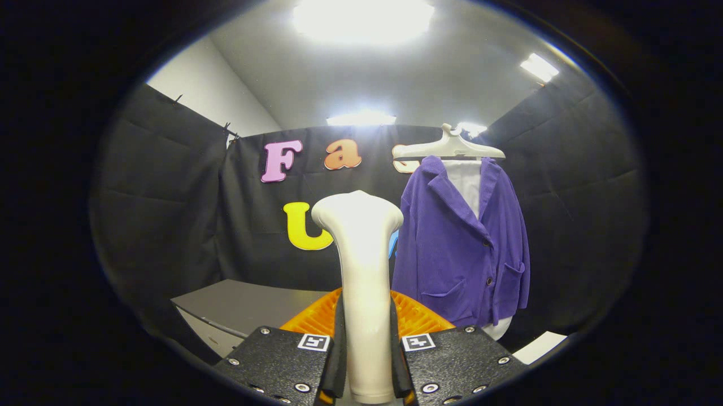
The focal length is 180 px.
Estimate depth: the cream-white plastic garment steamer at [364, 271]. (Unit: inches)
5 in
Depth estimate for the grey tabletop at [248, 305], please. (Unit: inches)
13 in
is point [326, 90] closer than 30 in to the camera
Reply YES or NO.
NO
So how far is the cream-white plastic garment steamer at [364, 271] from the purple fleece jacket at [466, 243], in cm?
38 cm
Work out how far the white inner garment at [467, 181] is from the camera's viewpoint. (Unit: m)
0.46 m
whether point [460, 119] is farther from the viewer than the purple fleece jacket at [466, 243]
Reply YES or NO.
YES
